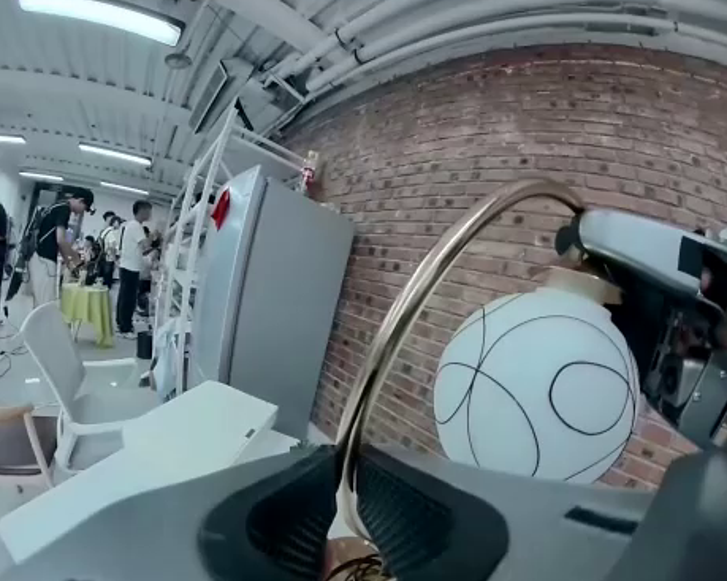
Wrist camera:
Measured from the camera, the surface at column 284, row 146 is 2098 millimetres away.
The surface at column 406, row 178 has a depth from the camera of 1144 millimetres.
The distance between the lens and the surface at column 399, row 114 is 1242 millimetres.
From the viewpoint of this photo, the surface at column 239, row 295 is 809 millimetres away.
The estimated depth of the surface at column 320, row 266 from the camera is 1076 millimetres.
